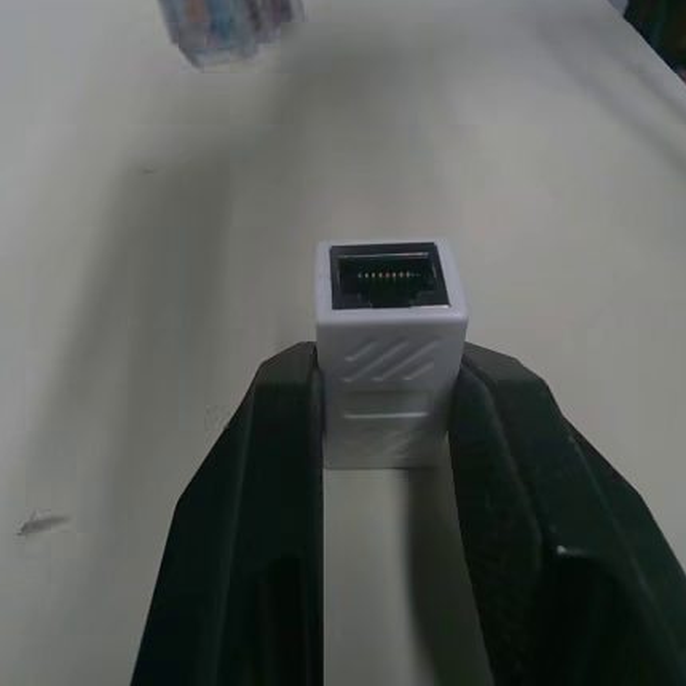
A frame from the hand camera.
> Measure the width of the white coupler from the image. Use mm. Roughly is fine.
~19 millimeters
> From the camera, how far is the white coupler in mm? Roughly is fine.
~85 millimeters
